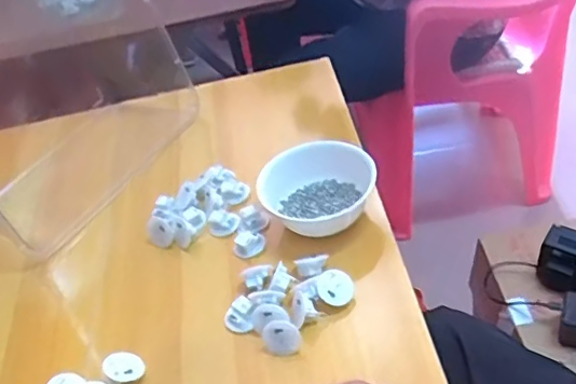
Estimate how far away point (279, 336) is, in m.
0.506
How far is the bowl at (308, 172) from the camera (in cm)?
60.0
